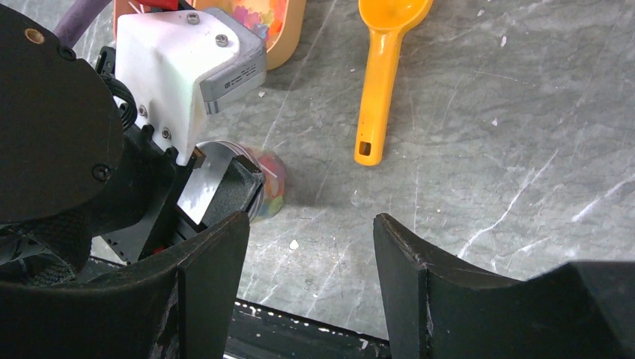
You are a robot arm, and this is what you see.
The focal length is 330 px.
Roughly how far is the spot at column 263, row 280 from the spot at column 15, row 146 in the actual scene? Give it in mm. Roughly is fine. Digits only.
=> 295
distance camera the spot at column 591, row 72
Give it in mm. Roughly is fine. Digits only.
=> 250
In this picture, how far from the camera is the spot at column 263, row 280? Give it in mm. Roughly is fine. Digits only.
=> 346
